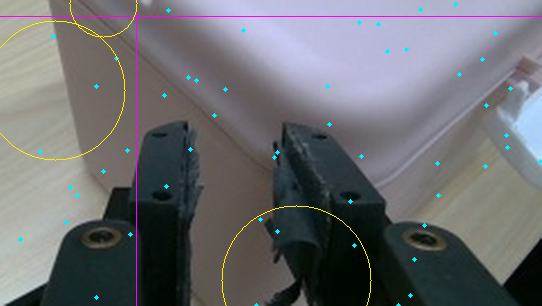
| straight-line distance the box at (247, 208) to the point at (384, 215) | 6.5 cm |
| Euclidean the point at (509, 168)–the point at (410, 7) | 22.4 cm |
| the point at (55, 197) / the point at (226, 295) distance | 11.6 cm |
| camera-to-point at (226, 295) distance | 19.3 cm |
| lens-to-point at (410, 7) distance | 13.0 cm |
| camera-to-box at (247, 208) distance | 13.8 cm |
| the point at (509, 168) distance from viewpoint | 32.1 cm |
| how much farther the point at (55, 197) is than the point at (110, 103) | 6.3 cm |
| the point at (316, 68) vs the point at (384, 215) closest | the point at (384, 215) |
